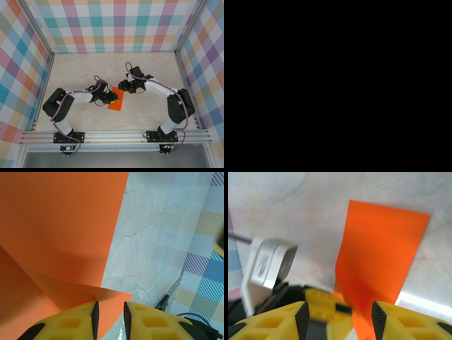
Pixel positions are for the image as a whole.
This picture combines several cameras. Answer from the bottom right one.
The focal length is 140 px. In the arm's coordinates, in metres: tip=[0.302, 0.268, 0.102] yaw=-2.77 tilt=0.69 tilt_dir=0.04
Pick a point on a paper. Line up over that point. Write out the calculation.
Paper: at (382, 252)
Going straight down, the gripper lands at: (388, 270)
Error right in the image ≈ -0.009 m
Error up in the image ≈ 0.021 m
Image right, in the arm's axes = (cos(yaw), sin(yaw)) = (cos(-2.77), sin(-2.77)) = (-0.932, -0.363)
Image up, in the arm's axes = (-sin(yaw), cos(yaw)) = (0.363, -0.932)
Move = error right * image right + error up * image up = -0.009 * (-0.932, -0.363) + 0.021 * (0.363, -0.932) = (0.016, -0.016) m
New position = tip + move = (0.302, 0.268) + (0.016, -0.016) = (0.318, 0.252) m
Distance to move = sqrt(0.016^2 + (-0.016)^2) = 0.023 m
Lined up to begin with (within 0.02 m)? 0.023 >= 0.02, so no
